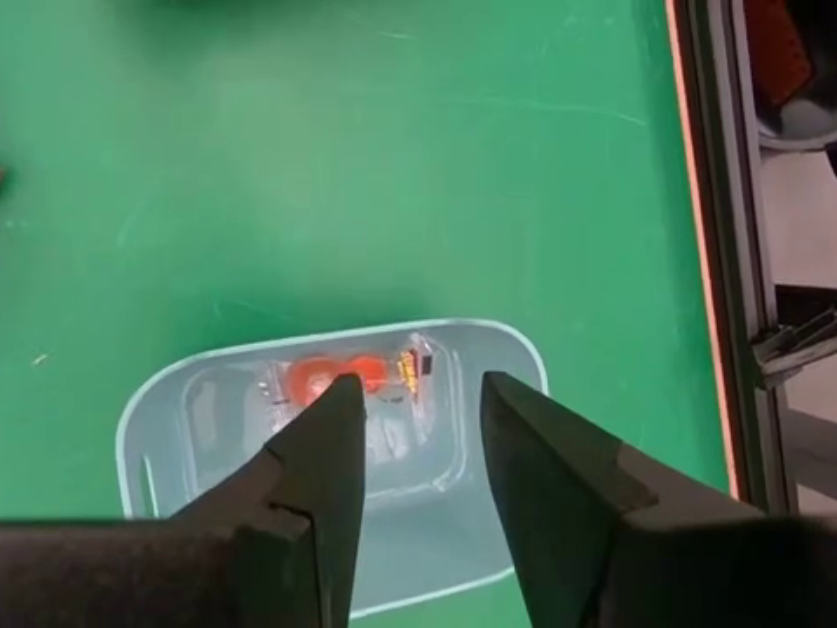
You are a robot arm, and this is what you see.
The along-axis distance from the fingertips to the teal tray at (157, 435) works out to 9 centimeters.
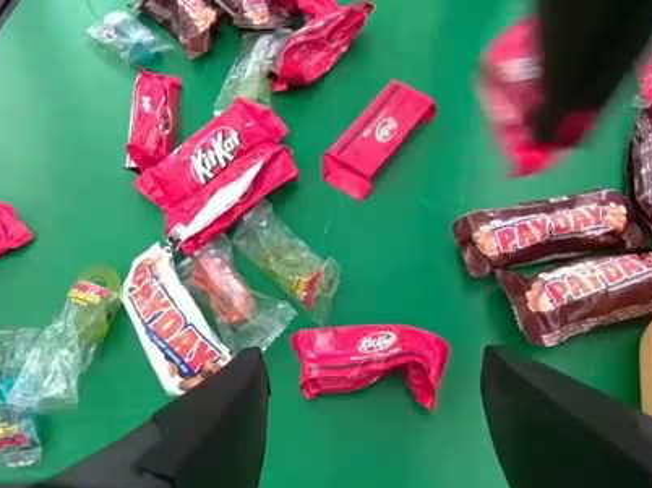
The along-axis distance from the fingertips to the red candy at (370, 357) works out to 13 centimeters.
